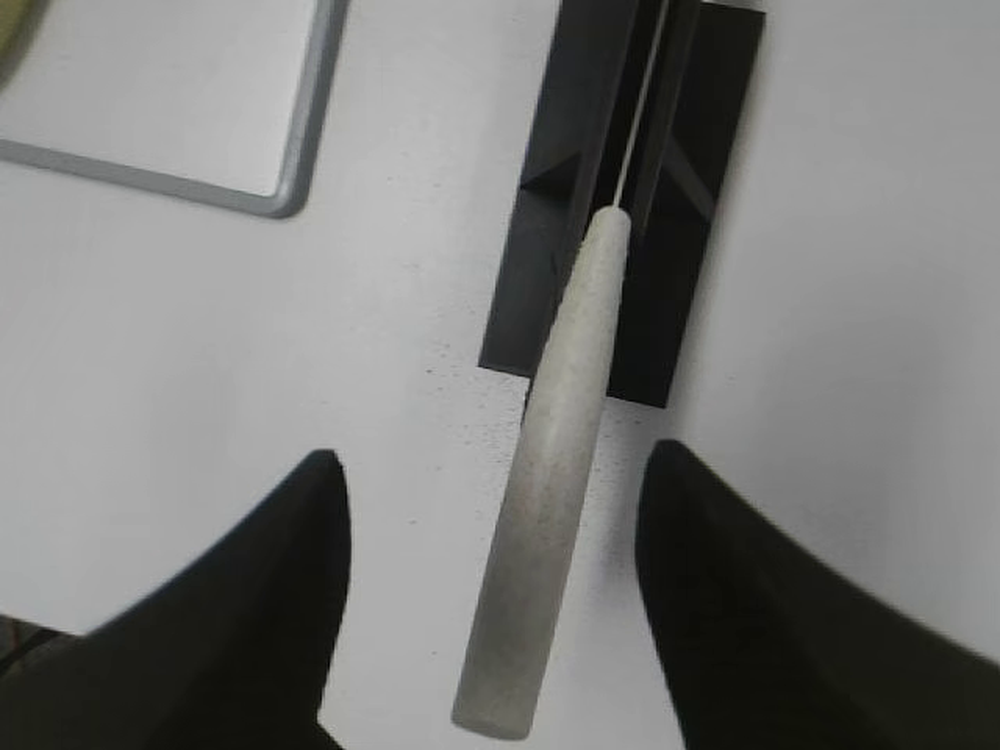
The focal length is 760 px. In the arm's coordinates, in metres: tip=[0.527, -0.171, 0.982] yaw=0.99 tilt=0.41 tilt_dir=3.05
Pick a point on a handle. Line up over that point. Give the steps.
Handle: at (553, 457)
Going straight down, the gripper lands at: (536, 445)
Gap right in the picture: about 0.003 m
Gap up in the picture: about -0.003 m
Picture right, in the arm's axes = (cos(yaw), sin(yaw)) = (cos(0.99), sin(0.99)) = (0.549, 0.836)
Picture up, in the arm's axes = (-sin(yaw), cos(yaw)) = (-0.836, 0.549)
Move = gap right * picture right + gap up * picture up = 0.003 * (0.549, 0.836) + (-0.003) * (-0.836, 0.549) = (0.004, 0.001) m
Goal = tip + move = (0.527, -0.171) + (0.004, 0.001) = (0.531, -0.170) m
Length of the move = sqrt(0.004^2 + 0.001^2) = 0.004 m
Lined up to begin with (within 0.02 m)? 0.004 < 0.02, so yes
